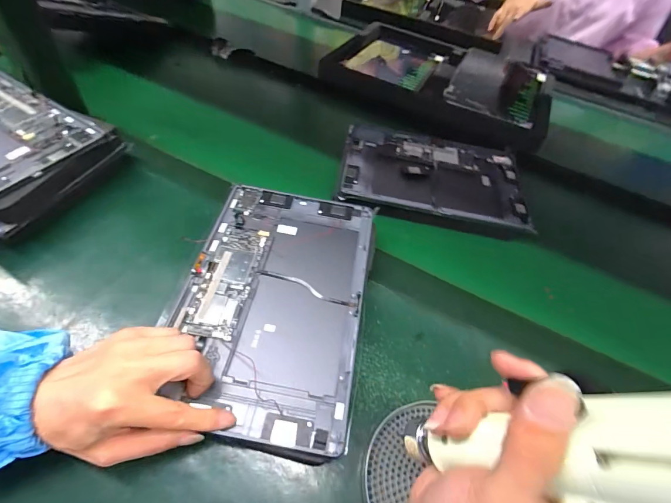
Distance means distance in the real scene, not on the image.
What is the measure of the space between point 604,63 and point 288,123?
89.4 centimetres

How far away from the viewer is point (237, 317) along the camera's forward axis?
0.302 m

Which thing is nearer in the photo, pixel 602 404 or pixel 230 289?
pixel 602 404

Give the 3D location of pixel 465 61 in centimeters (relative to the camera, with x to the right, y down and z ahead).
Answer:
(28.2, -41.2, 72.1)

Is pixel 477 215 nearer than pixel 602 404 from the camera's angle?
No

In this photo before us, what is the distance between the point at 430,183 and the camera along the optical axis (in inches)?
18.28

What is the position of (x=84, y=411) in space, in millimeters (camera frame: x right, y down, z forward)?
(-157, 100, 207)

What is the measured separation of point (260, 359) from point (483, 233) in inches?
12.80

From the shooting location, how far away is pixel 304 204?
1.288ft

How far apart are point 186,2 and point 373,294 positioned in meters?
0.940

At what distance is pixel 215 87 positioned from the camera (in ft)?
2.262

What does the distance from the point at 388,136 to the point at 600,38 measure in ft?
3.091

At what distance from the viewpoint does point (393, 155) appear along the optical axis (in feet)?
1.609

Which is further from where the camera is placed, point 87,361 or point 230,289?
point 230,289

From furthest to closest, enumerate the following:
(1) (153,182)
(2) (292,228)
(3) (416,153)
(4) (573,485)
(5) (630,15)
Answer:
(5) (630,15)
(3) (416,153)
(1) (153,182)
(2) (292,228)
(4) (573,485)

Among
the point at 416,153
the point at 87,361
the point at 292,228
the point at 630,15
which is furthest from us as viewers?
the point at 630,15

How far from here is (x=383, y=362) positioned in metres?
0.320

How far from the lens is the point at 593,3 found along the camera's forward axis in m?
0.909

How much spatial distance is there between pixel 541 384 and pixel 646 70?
1064 mm

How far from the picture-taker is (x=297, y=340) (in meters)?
0.298

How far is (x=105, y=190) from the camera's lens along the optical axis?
40.4 cm

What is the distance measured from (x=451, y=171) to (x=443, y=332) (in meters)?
0.254

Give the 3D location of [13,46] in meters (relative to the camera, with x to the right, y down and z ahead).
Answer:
(-0.373, -0.238, 0.385)
